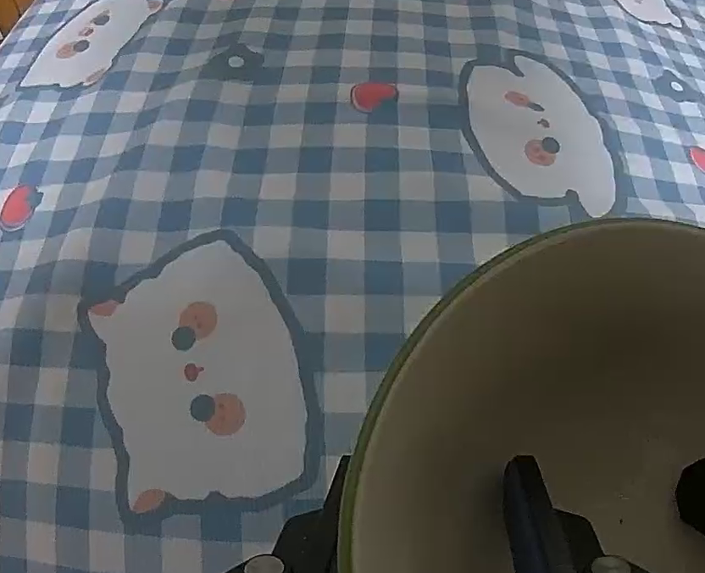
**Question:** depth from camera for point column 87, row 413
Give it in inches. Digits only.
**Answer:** 6.7

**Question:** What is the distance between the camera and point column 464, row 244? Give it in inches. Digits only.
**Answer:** 8.0

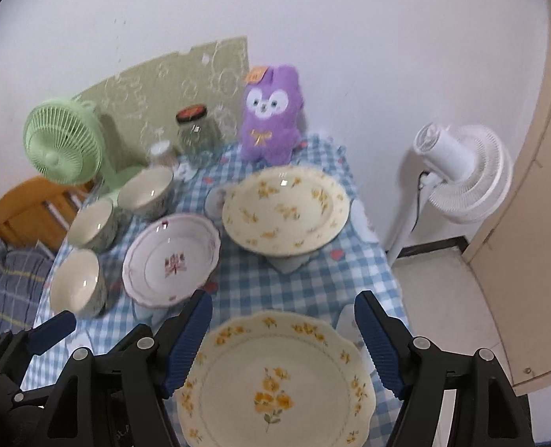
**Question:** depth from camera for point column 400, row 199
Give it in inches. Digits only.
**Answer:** 31.9

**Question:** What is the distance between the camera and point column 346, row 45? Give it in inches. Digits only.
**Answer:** 16.8

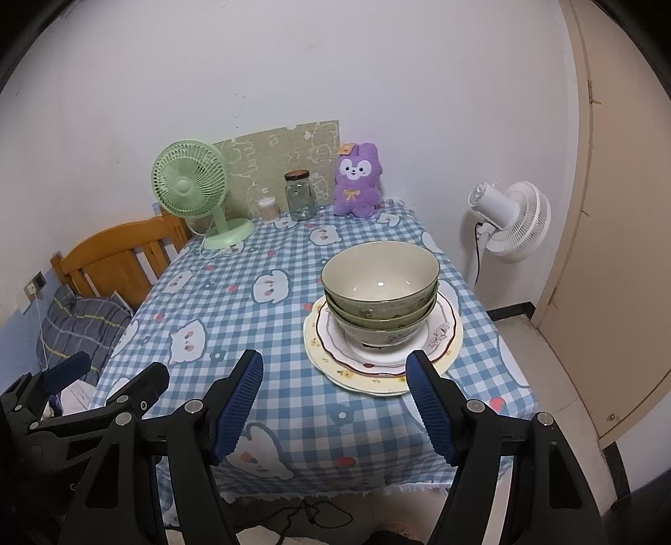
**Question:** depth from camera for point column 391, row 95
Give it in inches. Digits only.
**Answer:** 23.6

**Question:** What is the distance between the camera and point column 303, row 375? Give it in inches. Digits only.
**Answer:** 12.8

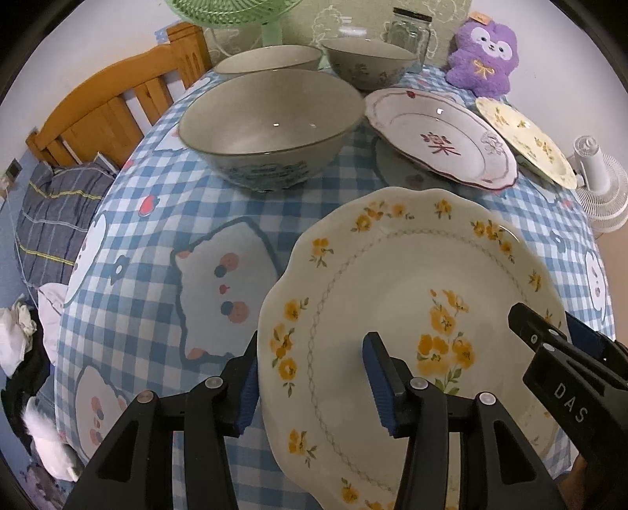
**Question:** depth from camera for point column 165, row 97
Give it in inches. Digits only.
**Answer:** 15.9

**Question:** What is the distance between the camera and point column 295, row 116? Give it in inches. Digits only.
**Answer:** 6.7

